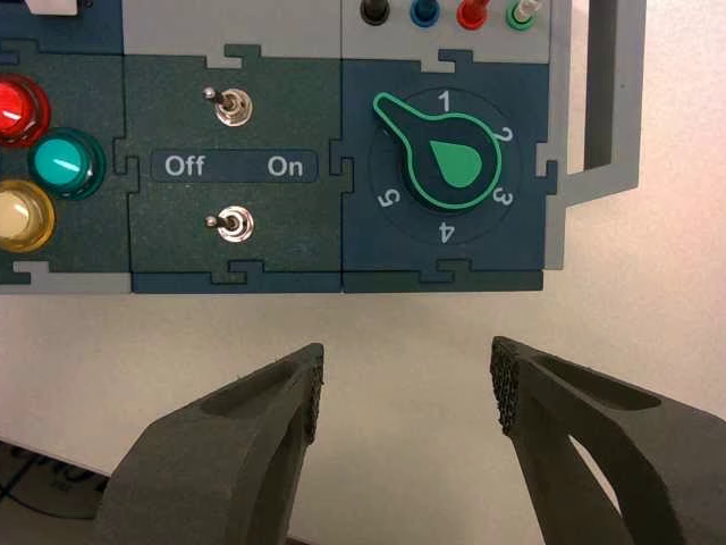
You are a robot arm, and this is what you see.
is the camera less than 400mm away from the green knob at pixel (450,161)
Reply YES or NO.
YES
is the camera less than 140mm away from the point at (158,399)
Reply YES or NO.
NO
is the camera less than 370mm away from the point at (121,142)
Reply YES or NO.
YES
